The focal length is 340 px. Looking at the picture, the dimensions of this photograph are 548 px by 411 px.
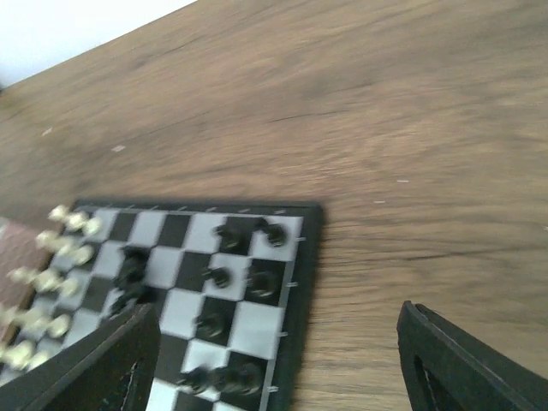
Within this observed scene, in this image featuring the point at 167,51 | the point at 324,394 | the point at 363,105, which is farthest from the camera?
the point at 167,51

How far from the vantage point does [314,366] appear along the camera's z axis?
211 millimetres

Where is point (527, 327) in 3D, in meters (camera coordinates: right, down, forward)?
(0.136, 0.065, 0.176)

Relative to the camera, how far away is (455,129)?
9.35 inches

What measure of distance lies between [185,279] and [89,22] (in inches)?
20.32

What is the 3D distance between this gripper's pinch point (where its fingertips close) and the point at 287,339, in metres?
0.123

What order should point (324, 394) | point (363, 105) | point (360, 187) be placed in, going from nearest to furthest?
point (324, 394)
point (360, 187)
point (363, 105)

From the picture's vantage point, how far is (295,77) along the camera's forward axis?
327 millimetres

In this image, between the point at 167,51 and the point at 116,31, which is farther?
the point at 116,31

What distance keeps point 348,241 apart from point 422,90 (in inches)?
5.36

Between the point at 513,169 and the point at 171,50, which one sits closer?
the point at 513,169

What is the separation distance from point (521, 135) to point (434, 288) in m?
0.117

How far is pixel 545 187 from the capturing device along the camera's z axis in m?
0.199

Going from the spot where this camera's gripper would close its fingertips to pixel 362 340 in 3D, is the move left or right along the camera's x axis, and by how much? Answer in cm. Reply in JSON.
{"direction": "right", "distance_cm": 5.4}

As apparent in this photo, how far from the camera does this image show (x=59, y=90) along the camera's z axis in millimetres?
543

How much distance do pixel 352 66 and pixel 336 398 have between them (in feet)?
0.874

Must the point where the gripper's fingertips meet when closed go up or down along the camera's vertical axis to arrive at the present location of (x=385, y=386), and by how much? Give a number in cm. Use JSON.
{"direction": "down", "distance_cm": 7.0}

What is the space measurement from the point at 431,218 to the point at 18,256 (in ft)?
1.301

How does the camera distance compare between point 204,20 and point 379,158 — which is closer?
point 379,158

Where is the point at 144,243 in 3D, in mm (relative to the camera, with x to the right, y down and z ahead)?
(-113, 34, 293)

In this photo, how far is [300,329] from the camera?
210 mm

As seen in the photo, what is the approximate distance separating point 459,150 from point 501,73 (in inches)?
2.76

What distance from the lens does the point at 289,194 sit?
272mm

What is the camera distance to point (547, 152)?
20.7 centimetres

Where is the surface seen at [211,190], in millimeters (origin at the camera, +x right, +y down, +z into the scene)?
(-57, -14, 310)

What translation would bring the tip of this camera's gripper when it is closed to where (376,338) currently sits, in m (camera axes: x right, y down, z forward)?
(0.062, 0.047, 0.108)

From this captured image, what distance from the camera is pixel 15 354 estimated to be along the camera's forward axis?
28.3 cm
